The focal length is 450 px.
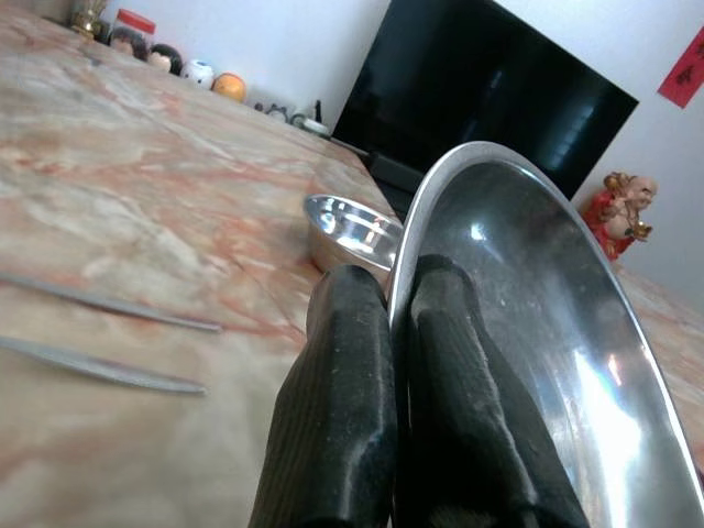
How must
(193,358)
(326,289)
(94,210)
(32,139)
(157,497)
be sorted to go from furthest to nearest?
(32,139), (94,210), (193,358), (157,497), (326,289)

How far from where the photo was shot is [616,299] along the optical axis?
0.216m

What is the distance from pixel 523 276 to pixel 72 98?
55.6cm

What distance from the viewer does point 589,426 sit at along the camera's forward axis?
20.7 centimetres

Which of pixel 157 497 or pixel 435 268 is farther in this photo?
pixel 157 497

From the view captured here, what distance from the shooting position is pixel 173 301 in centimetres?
29.3

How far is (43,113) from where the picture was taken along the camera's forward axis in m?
0.449

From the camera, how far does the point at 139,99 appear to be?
0.629 m

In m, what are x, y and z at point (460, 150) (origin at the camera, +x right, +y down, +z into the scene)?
(0.031, -0.034, 0.132)

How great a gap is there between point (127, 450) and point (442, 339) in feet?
0.608

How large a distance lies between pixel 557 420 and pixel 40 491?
0.211 m

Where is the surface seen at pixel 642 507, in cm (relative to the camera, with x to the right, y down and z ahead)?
(12.4, 10.5, 19.3)

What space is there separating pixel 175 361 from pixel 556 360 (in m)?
0.200

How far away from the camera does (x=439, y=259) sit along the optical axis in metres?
0.098

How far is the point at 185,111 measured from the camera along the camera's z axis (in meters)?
0.679

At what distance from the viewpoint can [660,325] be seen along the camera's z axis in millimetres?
881

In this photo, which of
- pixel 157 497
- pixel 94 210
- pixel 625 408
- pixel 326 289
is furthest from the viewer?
pixel 94 210

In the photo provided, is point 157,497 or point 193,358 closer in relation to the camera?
point 157,497

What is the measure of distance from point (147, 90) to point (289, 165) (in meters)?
0.249

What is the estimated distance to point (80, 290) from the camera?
0.264 metres

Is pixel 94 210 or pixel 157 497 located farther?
pixel 94 210

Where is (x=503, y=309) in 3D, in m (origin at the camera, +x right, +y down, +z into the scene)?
(0.062, 0.019, 0.189)

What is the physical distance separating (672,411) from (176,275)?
30.5 centimetres
